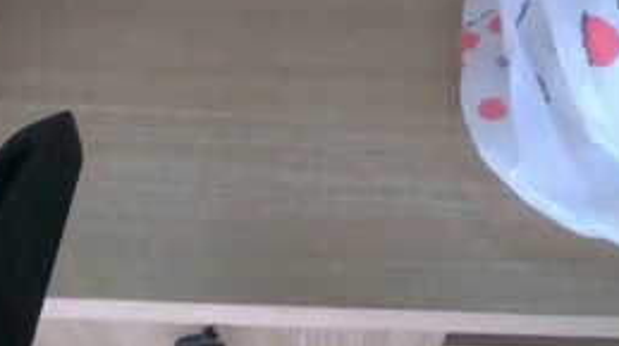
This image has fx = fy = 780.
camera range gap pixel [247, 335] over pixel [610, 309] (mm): 67
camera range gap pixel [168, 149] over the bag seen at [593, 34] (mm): 81
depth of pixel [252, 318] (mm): 440
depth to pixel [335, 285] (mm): 436
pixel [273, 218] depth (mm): 460
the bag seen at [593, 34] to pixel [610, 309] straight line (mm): 151
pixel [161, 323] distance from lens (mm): 446
